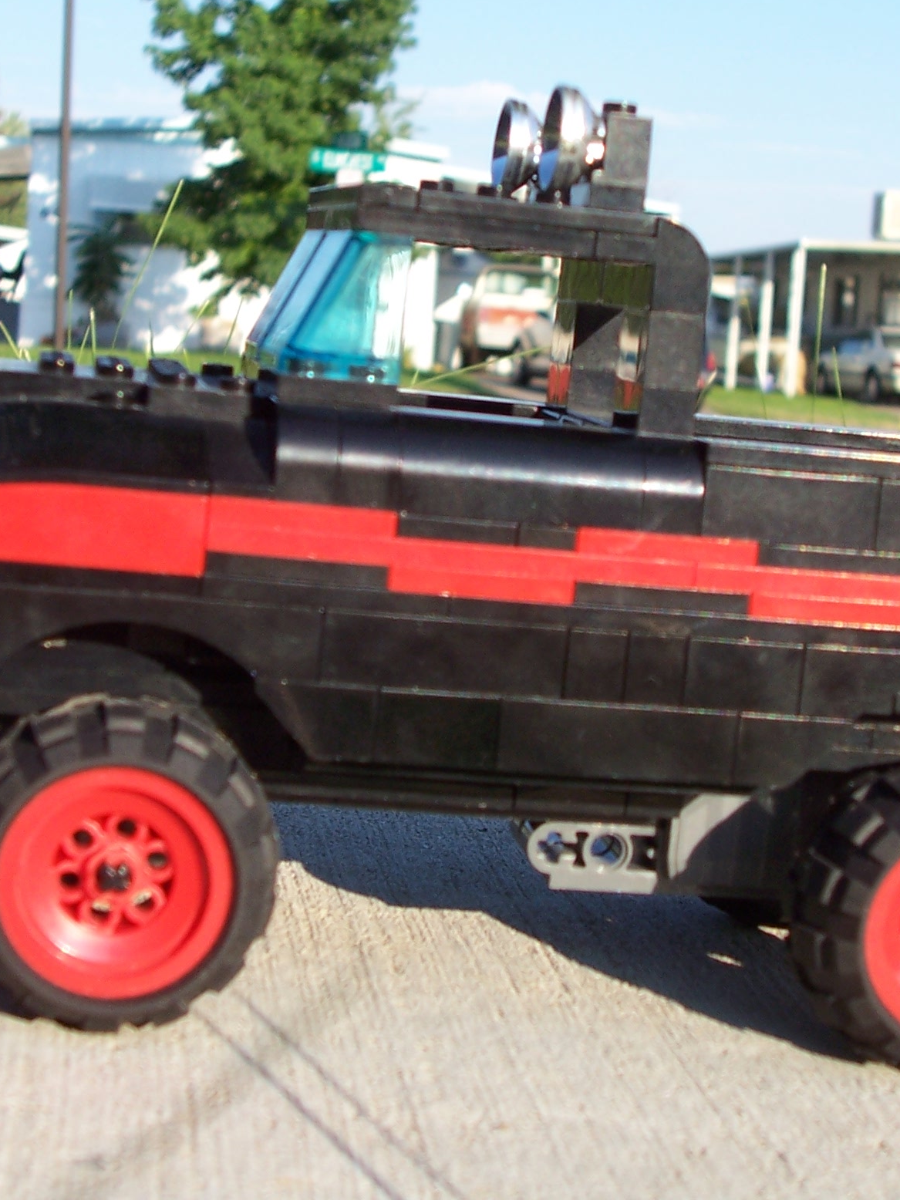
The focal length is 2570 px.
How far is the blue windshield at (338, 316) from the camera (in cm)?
35.3
